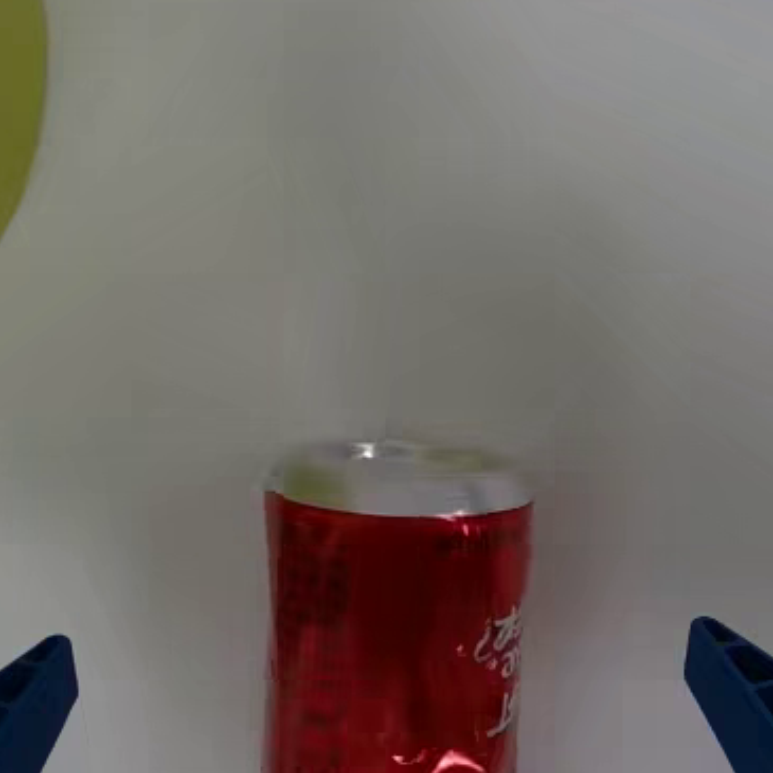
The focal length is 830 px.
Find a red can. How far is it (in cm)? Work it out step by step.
Position in the image: (392, 757)
Edge pixels: (266, 738), (516, 742)
Span in the image = √((516 − 266)² + (742 − 738)²) = 250 px
Real span ≈ 4.7 cm
Distance = focal length × real span / span in the image = 830 × 4.7 / 250 = 15.6 cm
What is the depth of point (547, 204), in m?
0.180
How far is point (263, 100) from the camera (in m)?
0.189
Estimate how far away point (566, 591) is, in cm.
18.7
